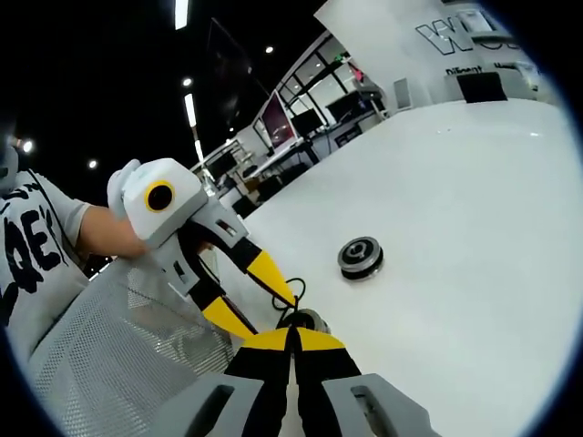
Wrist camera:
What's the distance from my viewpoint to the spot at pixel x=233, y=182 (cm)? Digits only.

364.7

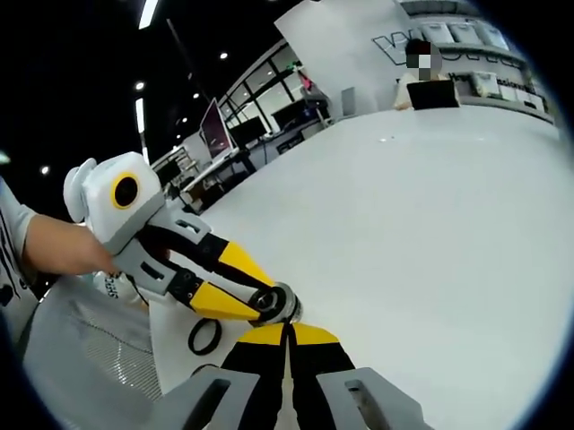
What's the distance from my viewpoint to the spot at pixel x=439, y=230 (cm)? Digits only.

12.7

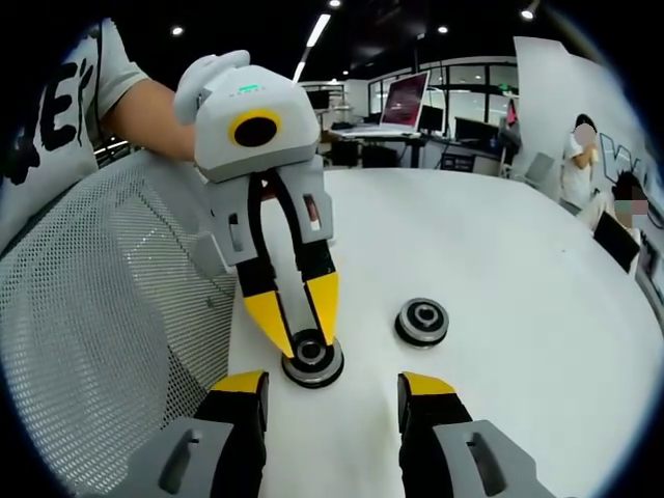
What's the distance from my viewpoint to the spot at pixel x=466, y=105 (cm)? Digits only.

242.5

